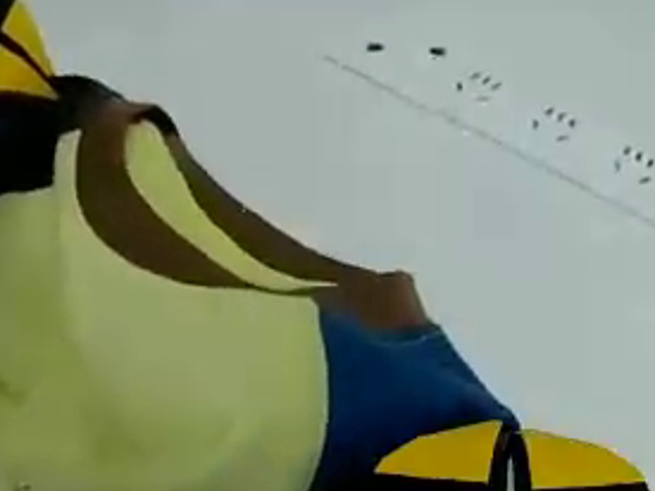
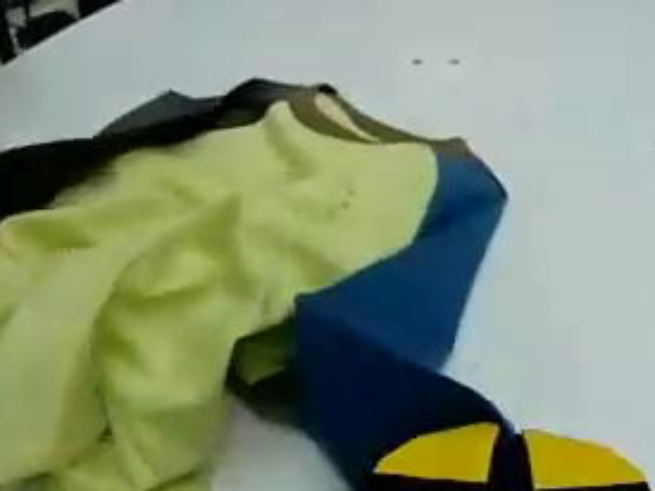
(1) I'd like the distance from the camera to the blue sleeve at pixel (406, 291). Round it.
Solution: The camera is 22 centimetres from the blue sleeve at pixel (406, 291).
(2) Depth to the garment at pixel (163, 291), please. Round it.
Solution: Its depth is about 21 centimetres.
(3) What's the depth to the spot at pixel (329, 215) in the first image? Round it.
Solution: Maybe 18 centimetres.
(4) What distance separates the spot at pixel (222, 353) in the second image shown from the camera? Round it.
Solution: 20 centimetres, roughly.
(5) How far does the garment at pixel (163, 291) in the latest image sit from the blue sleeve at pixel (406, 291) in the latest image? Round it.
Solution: ~11 centimetres
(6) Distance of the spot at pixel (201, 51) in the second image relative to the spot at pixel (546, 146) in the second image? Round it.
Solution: 35 centimetres or so.
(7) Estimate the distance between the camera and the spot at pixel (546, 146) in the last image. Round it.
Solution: Around 32 centimetres.
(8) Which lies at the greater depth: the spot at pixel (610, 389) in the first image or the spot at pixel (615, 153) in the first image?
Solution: The spot at pixel (615, 153) in the first image is farther.
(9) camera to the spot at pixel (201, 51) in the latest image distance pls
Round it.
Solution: Roughly 47 centimetres.
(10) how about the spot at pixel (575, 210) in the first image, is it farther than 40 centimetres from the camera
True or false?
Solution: False.
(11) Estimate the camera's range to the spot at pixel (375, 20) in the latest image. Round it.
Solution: Estimated at 49 centimetres.
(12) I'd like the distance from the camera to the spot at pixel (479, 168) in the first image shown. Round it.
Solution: I'd say 19 centimetres.
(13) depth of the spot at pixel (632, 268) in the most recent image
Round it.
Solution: Estimated at 24 centimetres.
